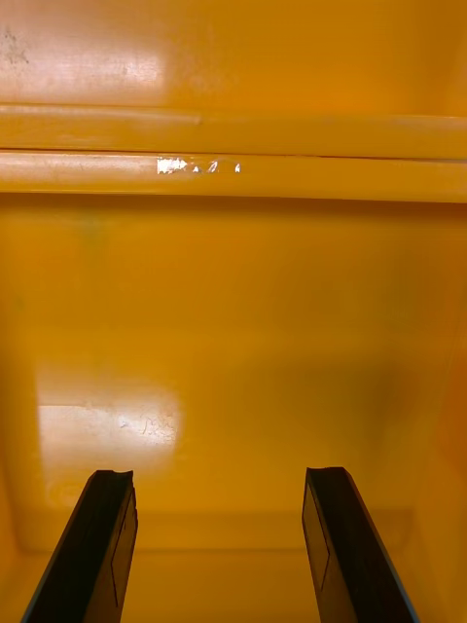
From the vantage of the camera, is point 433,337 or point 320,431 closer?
point 433,337

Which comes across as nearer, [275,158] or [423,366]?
[275,158]

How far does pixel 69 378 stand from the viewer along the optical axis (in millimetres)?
242

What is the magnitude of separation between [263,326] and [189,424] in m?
0.085

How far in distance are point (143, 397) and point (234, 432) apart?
66 mm

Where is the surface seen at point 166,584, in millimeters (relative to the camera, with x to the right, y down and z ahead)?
(-41, 203, 272)

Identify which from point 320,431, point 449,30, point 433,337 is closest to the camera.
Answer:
point 449,30

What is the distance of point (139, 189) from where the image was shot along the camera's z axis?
0.144m

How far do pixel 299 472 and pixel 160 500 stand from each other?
103 millimetres

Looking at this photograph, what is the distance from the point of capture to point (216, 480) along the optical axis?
0.271m

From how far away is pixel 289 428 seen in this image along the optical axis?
258 millimetres

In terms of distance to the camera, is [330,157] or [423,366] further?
[423,366]

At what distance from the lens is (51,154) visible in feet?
0.456

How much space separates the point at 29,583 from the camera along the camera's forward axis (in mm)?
271

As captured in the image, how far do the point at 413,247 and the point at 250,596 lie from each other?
261mm

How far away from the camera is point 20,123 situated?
0.443ft

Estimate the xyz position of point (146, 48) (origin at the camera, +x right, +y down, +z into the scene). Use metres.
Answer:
(-0.038, -0.123, 0.184)

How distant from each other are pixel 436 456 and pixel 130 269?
23.8 centimetres

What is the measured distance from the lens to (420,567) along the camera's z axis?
277 mm

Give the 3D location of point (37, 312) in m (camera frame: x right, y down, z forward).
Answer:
(-0.111, 0.006, 0.227)

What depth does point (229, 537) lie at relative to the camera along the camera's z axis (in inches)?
11.41

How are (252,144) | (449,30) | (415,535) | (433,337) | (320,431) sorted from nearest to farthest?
1. (252,144)
2. (449,30)
3. (433,337)
4. (320,431)
5. (415,535)

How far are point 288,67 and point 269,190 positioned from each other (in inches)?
3.40
